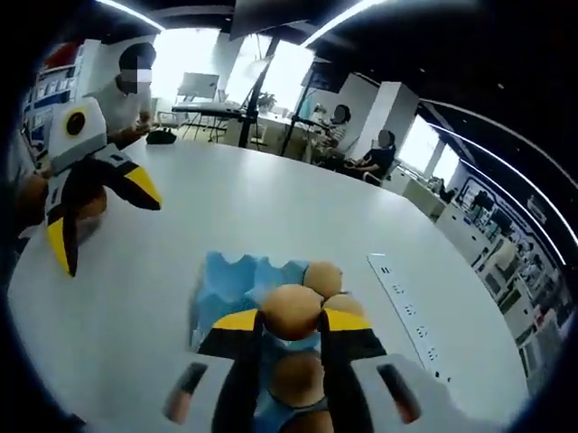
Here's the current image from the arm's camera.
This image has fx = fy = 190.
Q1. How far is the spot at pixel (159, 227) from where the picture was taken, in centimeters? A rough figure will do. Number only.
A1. 20

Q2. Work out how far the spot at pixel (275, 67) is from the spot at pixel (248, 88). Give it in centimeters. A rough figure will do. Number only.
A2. 368

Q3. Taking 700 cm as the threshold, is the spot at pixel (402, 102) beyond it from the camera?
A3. no

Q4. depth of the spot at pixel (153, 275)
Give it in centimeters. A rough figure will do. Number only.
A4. 15

